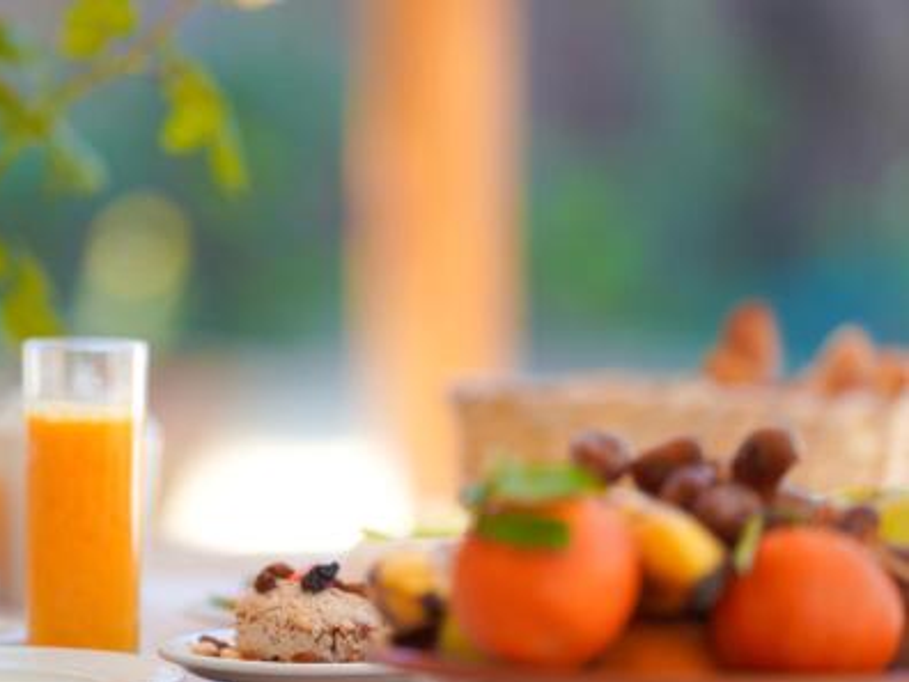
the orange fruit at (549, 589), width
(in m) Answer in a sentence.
A grasp on the orange fruit at (549, 589) requires a jaw opening of about 0.07m.
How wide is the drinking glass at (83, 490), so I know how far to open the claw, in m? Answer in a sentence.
The span of the drinking glass at (83, 490) from edge to edge is 0.05m.
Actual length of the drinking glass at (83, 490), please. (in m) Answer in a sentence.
A ruler laid along the drinking glass at (83, 490) would read about 0.15m.
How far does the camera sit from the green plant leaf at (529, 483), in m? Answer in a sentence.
From where the picture was taken, the green plant leaf at (529, 483) is about 1.24m away.
